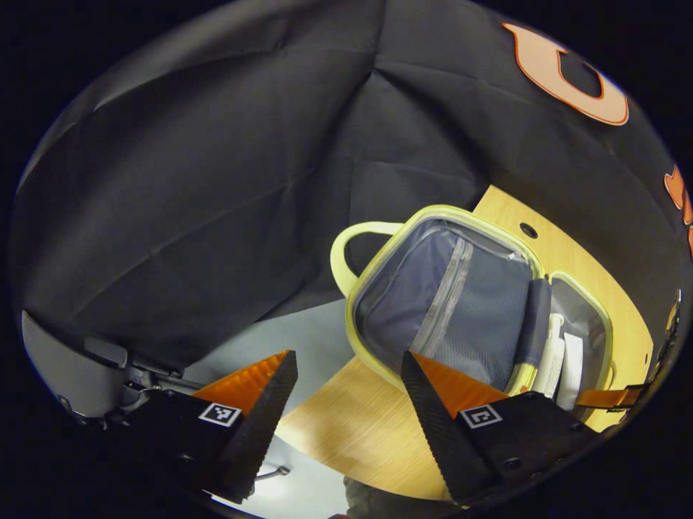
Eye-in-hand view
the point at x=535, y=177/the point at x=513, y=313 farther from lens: The point at x=535, y=177
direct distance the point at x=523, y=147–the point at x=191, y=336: 1.238m
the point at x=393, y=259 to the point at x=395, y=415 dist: 0.230m
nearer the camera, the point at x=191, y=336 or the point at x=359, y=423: The point at x=359, y=423
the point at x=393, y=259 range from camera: 0.310m
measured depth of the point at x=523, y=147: 0.387m
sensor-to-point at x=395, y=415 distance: 0.206m
